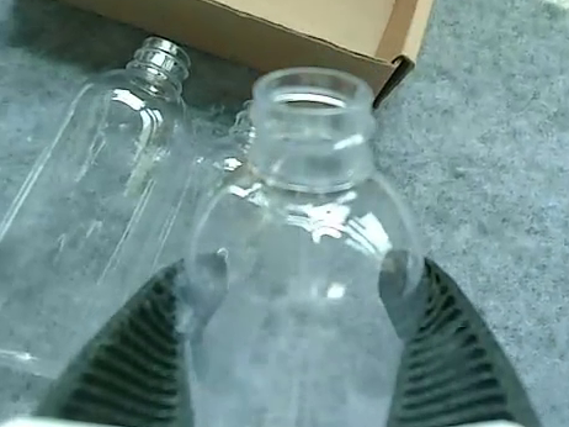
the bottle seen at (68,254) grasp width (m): 0.049
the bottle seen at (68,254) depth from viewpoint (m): 0.188
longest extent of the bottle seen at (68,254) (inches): 4.5
